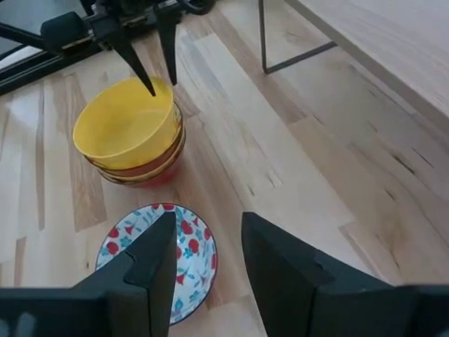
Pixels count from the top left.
<question>How much further along its pointing direction must the tool tip go to reach the level of the top patterned bowl at pixel (195, 244) in m? Tell me briefly.</question>
<answer>The top patterned bowl at pixel (195, 244) is 0.171m ahead.</answer>
<question>Estimate the vertical offset, in the gripper's own frame, from the end-effector axis to the top patterned bowl at pixel (195, 244). (Unit: m) Tell me briefly.</question>
<answer>You need 0.125m down.</answer>
<question>Does the yellow bowl at pixel (127, 122) lie on the left-hand or right-hand side of the gripper? Tell me briefly.</question>
<answer>Left for the yellow bowl at pixel (127, 122).</answer>
<question>Determine if the end effector, advanced 0.4m along its pointing direction, would still be short of the yellow bowl at pixel (127, 122). (yes/no)</question>
<answer>no</answer>
